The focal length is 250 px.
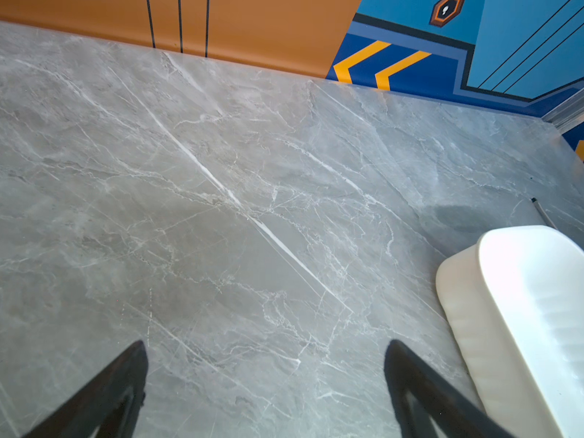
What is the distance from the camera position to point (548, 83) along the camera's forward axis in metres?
0.537

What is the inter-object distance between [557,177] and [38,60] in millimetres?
819

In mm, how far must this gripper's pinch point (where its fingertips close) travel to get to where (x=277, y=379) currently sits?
126

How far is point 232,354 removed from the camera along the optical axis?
0.195m

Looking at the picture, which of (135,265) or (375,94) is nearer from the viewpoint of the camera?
(135,265)

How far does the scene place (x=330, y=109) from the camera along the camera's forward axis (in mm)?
369

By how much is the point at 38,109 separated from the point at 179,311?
239 millimetres

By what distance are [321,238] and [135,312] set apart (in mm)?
183

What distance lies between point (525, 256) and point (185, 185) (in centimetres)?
39.8

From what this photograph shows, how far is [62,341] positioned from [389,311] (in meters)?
0.279

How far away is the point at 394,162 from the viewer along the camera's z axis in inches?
14.35

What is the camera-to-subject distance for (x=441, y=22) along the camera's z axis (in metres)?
0.389

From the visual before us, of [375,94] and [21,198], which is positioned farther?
[375,94]

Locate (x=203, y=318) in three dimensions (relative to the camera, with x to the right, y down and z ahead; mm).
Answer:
(-74, 77, 198)

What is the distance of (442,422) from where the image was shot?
0.072 m

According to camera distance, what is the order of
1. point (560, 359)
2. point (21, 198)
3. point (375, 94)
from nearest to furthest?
point (21, 198) → point (560, 359) → point (375, 94)

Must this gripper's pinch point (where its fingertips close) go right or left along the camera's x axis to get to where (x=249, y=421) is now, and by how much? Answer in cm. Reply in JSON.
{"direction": "left", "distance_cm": 2.4}

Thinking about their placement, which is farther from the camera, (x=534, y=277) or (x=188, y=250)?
(x=534, y=277)

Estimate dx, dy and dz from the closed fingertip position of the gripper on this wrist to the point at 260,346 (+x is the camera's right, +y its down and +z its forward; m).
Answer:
(-0.019, 0.051, 0.109)

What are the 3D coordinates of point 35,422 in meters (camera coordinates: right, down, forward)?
(-0.161, 0.120, 0.142)

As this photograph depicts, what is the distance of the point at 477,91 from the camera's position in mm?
512

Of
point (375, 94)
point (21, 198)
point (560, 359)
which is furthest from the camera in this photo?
point (375, 94)

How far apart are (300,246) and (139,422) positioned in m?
0.180

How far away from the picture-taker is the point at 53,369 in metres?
0.154

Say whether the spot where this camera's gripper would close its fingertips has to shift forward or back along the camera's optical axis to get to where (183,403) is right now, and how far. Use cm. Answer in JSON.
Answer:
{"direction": "forward", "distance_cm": 7.6}

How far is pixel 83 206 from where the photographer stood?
0.662 feet

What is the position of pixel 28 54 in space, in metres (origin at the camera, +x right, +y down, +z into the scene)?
(-0.292, -0.171, 0.245)
